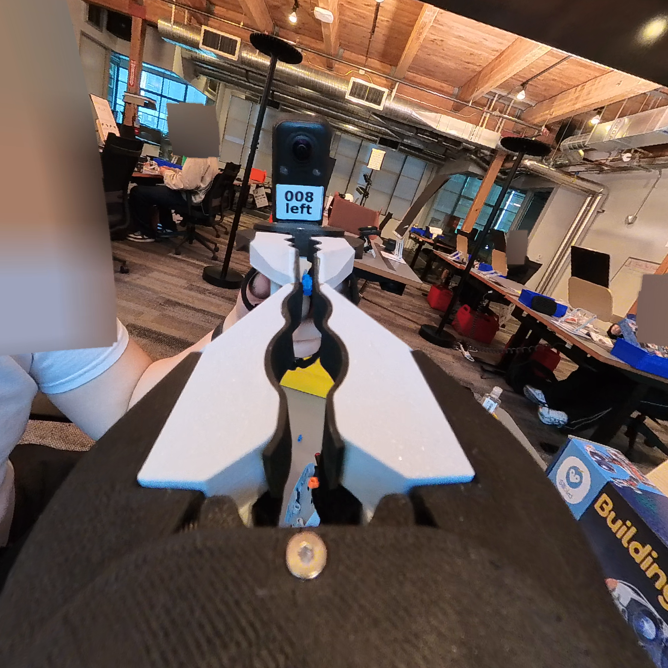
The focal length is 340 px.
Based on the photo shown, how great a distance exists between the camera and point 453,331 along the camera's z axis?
417.1cm

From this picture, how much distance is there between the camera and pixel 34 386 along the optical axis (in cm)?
34.4

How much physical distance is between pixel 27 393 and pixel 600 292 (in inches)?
109.21

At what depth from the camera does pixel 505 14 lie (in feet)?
7.455

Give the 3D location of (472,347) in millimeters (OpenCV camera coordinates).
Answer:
(1410, 118, 3685)

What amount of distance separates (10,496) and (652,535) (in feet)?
2.070

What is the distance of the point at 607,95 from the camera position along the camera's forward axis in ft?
14.271

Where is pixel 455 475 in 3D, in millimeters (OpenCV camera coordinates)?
(22, 26, 68)

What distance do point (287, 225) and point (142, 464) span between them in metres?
0.222

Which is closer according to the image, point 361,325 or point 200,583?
point 200,583

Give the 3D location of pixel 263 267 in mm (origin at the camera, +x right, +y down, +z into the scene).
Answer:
(-39, -37, 181)

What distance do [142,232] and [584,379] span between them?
4098mm

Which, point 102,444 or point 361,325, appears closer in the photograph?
point 102,444

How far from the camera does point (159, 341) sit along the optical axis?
195.9cm

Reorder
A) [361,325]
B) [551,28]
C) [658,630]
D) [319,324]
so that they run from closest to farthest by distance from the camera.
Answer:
[361,325] < [319,324] < [658,630] < [551,28]

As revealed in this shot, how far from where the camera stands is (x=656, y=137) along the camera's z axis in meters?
3.951

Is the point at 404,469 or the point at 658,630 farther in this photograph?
the point at 658,630

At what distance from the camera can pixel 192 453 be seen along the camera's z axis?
68 millimetres

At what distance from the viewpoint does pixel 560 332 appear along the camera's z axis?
7.572 ft

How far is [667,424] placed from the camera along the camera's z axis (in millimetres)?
3594

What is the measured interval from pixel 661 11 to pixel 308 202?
3.483 meters

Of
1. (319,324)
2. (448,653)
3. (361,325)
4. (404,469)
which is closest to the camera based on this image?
(448,653)

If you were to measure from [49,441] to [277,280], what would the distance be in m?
1.468
